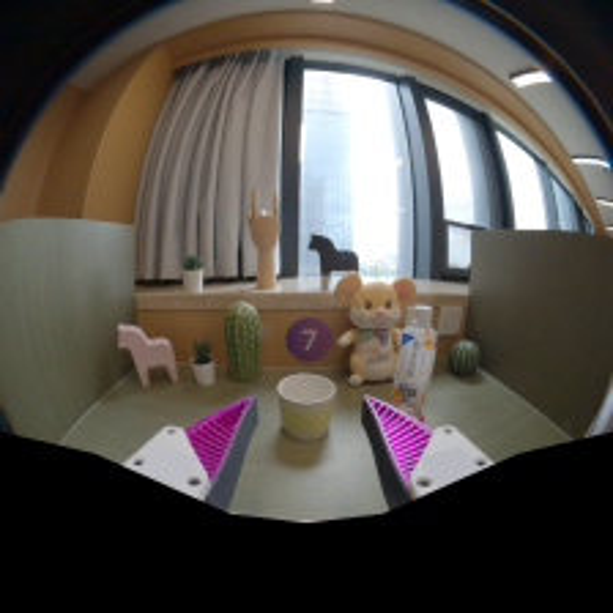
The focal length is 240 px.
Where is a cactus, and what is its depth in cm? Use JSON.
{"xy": [242, 329], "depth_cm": 49.8}
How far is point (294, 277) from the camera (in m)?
1.040
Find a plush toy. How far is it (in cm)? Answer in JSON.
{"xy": [376, 310], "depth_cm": 49.5}
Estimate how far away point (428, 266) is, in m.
1.132
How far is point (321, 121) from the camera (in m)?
1.039
